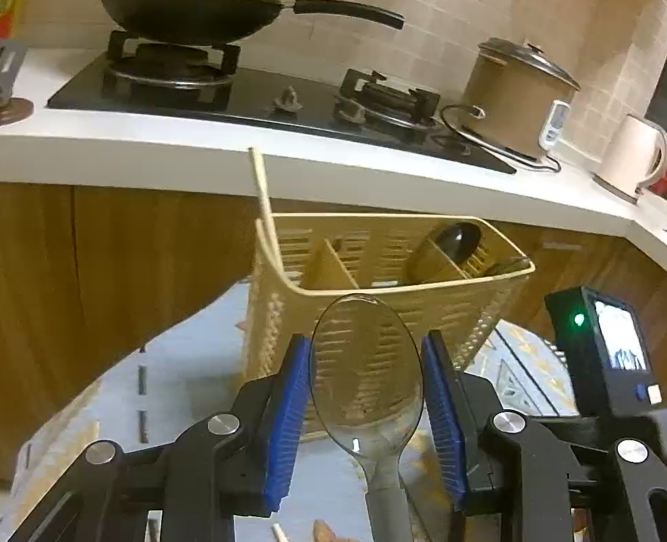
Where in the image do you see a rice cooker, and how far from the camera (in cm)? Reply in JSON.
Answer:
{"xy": [518, 87], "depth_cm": 77.7}

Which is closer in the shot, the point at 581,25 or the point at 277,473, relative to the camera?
the point at 277,473

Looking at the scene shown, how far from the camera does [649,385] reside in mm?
182

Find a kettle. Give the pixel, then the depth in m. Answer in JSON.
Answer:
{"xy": [636, 155], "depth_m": 0.884}

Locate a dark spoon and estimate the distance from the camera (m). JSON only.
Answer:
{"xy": [447, 249], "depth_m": 0.302}

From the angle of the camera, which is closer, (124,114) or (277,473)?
(277,473)

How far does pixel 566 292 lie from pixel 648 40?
1408 mm

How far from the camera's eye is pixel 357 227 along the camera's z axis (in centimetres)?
26.7

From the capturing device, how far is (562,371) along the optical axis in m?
0.405

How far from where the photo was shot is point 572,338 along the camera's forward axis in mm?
206

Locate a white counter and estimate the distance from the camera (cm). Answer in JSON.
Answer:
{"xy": [167, 148], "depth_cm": 36.0}

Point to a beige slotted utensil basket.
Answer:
[390,300]

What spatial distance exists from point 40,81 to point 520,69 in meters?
0.901

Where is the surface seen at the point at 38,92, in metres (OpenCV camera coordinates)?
(-0.382, -0.215, 0.390)

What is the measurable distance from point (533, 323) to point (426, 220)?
0.730 metres

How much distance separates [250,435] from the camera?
0.273ft

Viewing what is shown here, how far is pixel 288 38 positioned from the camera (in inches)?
33.77

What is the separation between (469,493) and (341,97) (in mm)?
747

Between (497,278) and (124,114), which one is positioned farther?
(124,114)

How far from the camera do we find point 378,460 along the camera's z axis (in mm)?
109

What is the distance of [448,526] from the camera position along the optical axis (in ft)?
0.795

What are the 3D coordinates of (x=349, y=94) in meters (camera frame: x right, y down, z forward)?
(0.026, -0.324, 0.716)

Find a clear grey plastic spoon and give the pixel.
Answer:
[367,377]
